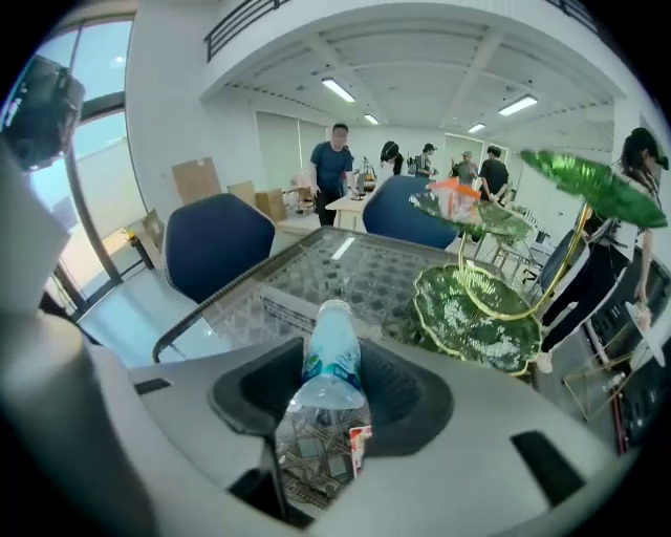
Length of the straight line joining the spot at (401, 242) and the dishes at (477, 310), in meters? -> 0.31
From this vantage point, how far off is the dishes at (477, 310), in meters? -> 0.21
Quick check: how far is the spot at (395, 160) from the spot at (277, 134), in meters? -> 3.41
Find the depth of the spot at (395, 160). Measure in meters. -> 1.62
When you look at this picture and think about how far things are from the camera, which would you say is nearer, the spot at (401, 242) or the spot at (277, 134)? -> spot at (401, 242)
